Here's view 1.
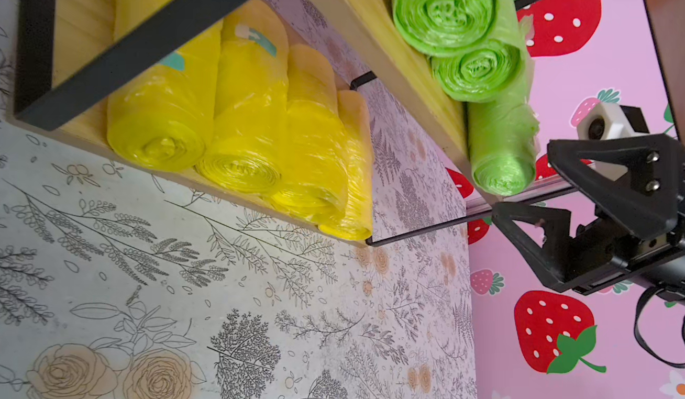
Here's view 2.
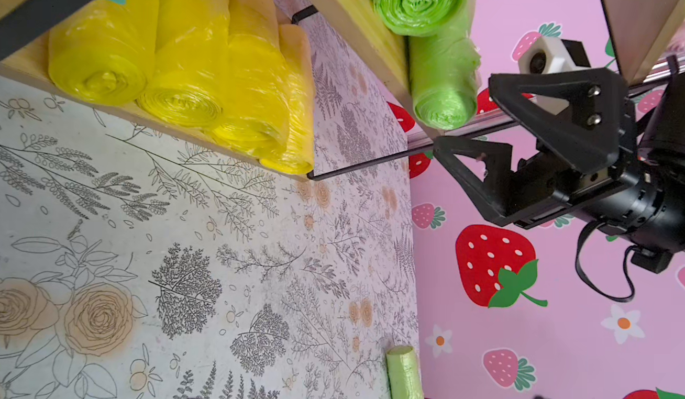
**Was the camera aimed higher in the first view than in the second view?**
yes

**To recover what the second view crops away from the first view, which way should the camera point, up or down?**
up

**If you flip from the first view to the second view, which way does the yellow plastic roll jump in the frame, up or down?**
up

